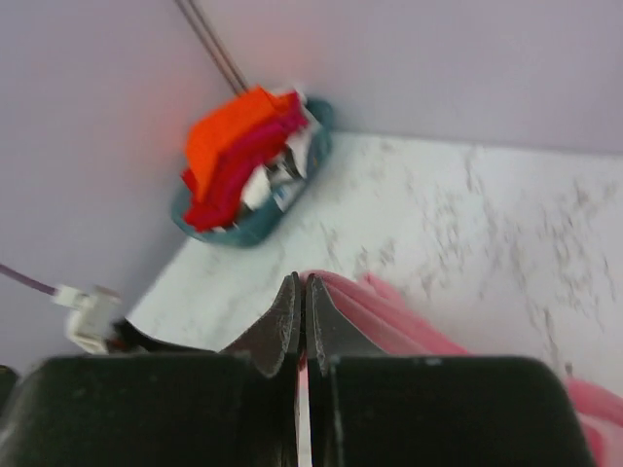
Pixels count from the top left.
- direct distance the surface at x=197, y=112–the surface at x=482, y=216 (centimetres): 61.2
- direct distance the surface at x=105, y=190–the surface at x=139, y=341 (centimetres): 40.7
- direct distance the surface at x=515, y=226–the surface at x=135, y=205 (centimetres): 68.6
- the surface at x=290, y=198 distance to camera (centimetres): 70.8
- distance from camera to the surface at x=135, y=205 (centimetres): 76.9
